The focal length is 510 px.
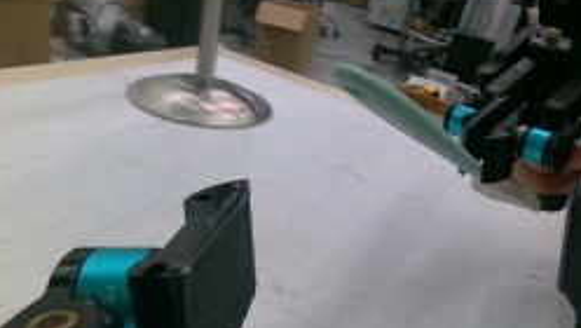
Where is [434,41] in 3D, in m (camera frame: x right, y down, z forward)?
(1.064, -0.903, 3.678)

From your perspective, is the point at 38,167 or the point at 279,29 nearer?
the point at 38,167

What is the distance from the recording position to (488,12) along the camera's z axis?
3.43 meters

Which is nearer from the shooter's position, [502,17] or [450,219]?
[450,219]

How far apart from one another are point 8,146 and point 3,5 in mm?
1951

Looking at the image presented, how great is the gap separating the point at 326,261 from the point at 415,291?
0.202 ft

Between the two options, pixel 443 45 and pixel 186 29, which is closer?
pixel 186 29

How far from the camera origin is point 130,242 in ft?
1.05

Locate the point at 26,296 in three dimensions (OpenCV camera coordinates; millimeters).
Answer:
(-129, 66, 266)

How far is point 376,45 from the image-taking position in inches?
148.99

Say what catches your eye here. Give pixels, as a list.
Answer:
- green handle (401, 123)

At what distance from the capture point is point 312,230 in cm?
36.8

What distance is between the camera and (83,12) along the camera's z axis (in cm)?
245.2

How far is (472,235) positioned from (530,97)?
178mm

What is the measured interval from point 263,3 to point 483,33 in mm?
1546

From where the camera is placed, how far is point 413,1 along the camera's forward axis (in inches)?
151.76

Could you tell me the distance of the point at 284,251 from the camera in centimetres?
33.7

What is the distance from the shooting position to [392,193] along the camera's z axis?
44.7 centimetres
